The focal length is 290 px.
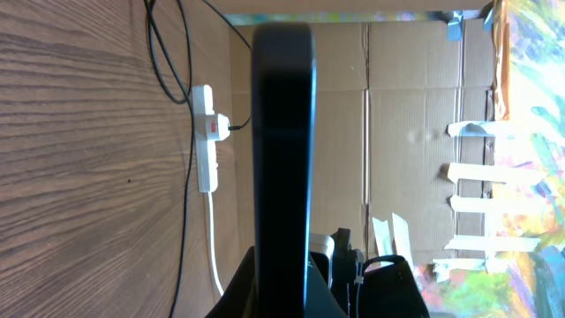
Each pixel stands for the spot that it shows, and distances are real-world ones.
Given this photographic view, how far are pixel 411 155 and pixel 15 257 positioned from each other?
3.247 ft

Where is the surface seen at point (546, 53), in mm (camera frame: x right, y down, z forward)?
(855, -346, 925)

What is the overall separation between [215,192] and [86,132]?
45.0cm

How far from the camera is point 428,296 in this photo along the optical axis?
1019 mm

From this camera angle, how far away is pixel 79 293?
23.1 cm

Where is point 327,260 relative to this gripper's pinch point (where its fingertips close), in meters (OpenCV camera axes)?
(0.031, 0.035, 0.100)

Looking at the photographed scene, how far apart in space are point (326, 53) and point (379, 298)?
0.813m

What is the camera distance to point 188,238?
1.602ft

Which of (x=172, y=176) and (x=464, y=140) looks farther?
(x=464, y=140)

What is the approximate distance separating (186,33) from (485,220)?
108.7 cm

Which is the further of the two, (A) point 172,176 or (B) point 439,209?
(B) point 439,209

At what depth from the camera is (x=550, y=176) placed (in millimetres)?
972

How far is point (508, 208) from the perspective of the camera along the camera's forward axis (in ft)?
3.226

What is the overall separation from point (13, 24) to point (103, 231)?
174mm

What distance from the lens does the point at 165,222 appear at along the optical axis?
15.67 inches

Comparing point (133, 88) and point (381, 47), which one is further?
point (381, 47)

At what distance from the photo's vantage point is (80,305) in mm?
233

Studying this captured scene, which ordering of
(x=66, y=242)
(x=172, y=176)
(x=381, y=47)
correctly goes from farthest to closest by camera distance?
(x=381, y=47), (x=172, y=176), (x=66, y=242)

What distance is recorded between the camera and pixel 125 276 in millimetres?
297

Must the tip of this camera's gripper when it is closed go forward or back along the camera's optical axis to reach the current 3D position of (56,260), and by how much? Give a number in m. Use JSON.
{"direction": "forward", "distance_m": 0.114}

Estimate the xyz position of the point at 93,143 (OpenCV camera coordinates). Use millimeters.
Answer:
(-169, -14, 253)

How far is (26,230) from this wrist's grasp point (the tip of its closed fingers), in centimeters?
19.1

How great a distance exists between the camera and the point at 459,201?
0.979 metres

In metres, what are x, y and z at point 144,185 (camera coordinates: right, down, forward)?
(-0.166, 0.030, 0.342)

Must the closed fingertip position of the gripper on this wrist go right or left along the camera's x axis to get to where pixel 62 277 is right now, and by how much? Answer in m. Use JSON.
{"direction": "left", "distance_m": 0.165}

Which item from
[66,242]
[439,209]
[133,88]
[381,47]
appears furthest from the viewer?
[439,209]

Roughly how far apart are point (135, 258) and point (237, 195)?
0.651 m
